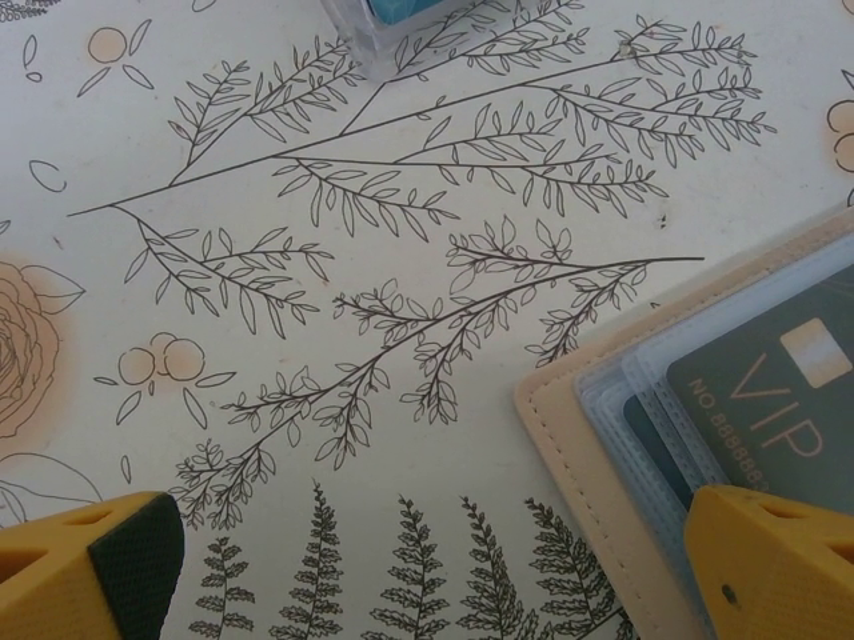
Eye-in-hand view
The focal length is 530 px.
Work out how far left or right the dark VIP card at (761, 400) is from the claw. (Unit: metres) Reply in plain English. Taken left-right from the claw, the dark VIP card at (761, 400) is located 0.060 meters to the right.
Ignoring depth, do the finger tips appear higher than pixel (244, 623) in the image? Yes.
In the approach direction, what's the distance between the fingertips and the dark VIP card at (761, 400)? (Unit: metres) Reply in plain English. Only counting the approach direction, the dark VIP card at (761, 400) is forward of the fingertip plane by 0.010 meters.
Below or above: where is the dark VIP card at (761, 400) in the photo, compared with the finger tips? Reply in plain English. In the photo, the dark VIP card at (761, 400) is above the finger tips.
